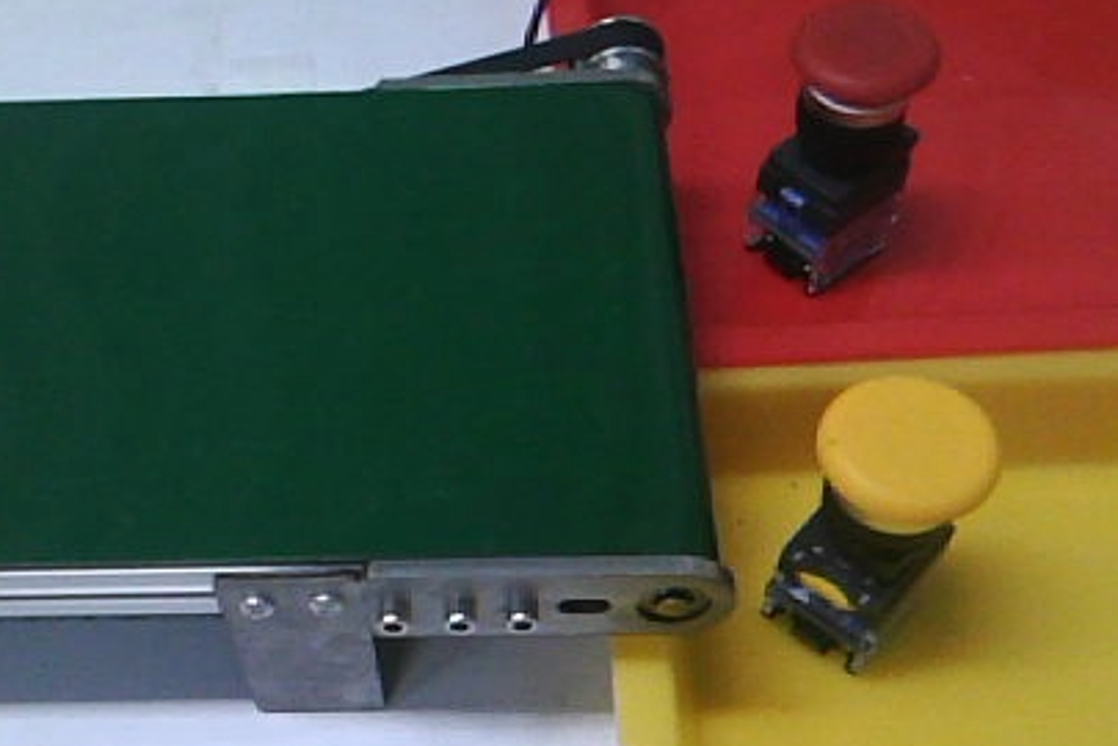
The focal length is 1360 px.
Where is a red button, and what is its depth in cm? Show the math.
Pixel: (868, 53)
Opposite edges: (793, 53), (939, 53)
Apparent span = 939 - 793 = 146 px
Physical span ≈ 3.7 cm
Depth = focal length × physical span / apparent span = 1360 × 3.7 / 146 = 34.5 cm
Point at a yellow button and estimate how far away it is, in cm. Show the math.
Pixel: (906, 443)
Opposite edges: (818, 454), (997, 454)
Apparent span = 997 - 818 = 179 px
Physical span ≈ 3.7 cm
Depth = focal length × physical span / apparent span = 1360 × 3.7 / 179 = 28.1 cm
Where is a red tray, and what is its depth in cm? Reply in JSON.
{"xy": [1102, 158], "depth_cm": 44.0}
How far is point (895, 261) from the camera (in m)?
0.424
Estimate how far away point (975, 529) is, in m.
0.371
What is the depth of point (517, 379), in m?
0.320
